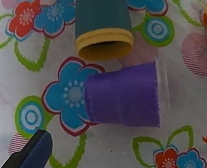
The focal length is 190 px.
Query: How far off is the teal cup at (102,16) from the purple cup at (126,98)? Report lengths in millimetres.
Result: I'd say 93 millimetres.
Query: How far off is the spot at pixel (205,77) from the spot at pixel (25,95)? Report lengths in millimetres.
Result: I'd say 242 millimetres.
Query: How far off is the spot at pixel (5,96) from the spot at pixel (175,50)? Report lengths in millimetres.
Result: I'd say 243 millimetres.
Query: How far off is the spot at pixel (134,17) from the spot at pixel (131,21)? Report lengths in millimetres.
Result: I'd say 8 millimetres.
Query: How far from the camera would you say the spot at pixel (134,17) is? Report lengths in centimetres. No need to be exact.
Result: Looks like 26 centimetres.
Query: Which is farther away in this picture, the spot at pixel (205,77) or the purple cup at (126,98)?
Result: The spot at pixel (205,77), by depth.
